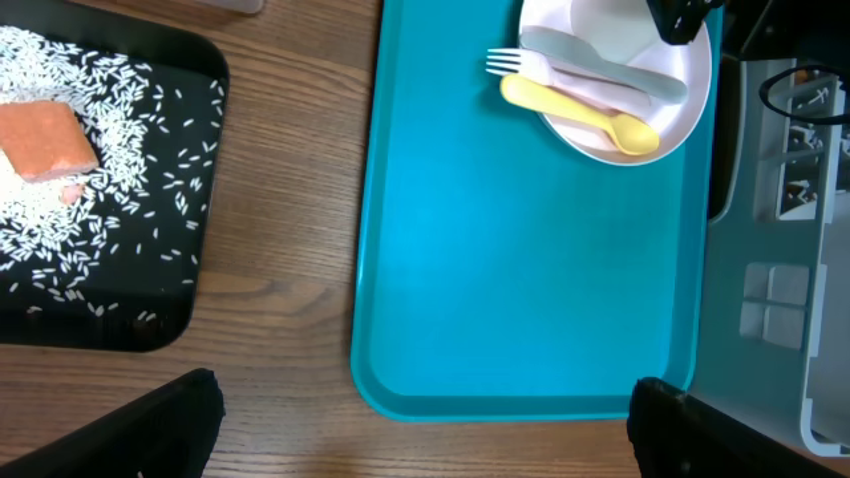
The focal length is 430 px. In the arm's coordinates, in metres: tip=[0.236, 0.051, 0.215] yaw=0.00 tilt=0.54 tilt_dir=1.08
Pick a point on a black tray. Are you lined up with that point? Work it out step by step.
Black tray: pixel (137, 283)
Going straight down, the gripper lands at: (340, 289)
Offset right in the image ~ -0.129 m
Offset up in the image ~ 0.007 m
Image right, in the arm's axes = (cos(yaw), sin(yaw)) = (cos(0.00), sin(0.00)) = (1.000, 0.000)
Image up, in the arm's axes = (-sin(yaw), cos(yaw)) = (0.000, 1.000)
Move = offset right * image right + offset up * image up = -0.129 * (1.000, 0.000) + 0.007 * (0.000, 1.000) = (-0.129, 0.007) m
Goal = tip + move = (0.236, 0.051) + (-0.129, 0.007) = (0.107, 0.058) m
Distance to move = sqrt((-0.129)**2 + 0.007**2) = 0.129 m
Lined up (within 0.02 m)? 0.129 >= 0.02, so no
